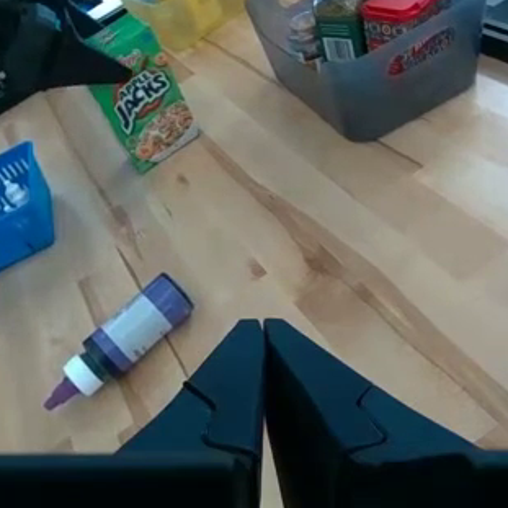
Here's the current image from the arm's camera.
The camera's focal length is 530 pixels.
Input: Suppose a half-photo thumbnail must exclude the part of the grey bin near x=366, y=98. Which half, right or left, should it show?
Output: Left.
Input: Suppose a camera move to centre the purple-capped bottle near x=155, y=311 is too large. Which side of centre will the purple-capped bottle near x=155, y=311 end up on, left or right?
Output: Right.
